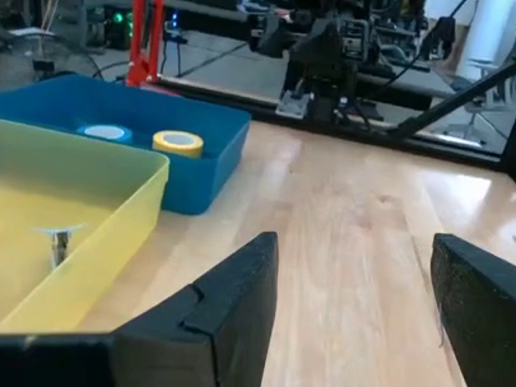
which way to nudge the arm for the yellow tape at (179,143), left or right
left

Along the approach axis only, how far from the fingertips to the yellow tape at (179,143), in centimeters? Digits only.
39.6

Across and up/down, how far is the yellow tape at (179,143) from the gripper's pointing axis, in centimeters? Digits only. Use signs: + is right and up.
[-17.9, -8.4]

